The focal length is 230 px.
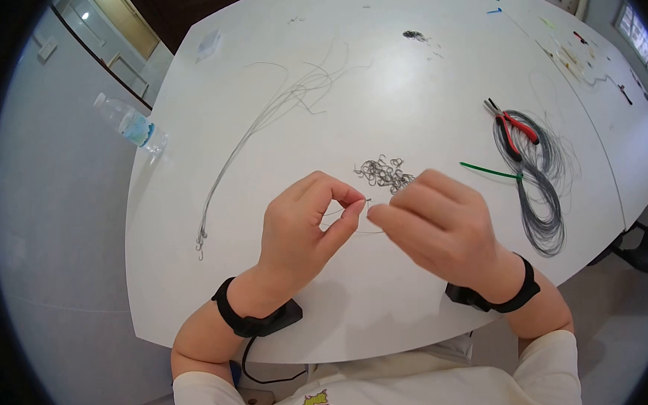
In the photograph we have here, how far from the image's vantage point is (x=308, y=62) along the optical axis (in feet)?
1.29

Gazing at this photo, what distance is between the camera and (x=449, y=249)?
0.13 m

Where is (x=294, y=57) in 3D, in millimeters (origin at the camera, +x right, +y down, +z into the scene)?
(-67, -301, 404)

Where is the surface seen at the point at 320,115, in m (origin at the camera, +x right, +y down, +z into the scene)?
(-0.006, -0.138, 0.348)

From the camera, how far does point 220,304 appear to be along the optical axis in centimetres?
21.2

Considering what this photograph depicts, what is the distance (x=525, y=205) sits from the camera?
0.808 feet

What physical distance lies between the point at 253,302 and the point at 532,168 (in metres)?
0.44

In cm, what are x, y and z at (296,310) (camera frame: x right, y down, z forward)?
(-3.7, 13.6, 26.7)

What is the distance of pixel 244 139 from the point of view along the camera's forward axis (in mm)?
369

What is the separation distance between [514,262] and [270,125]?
0.39 meters

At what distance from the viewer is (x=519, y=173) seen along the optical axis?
253mm

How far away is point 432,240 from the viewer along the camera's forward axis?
0.13 m

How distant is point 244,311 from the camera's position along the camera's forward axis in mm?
203

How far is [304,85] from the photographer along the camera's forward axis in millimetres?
374
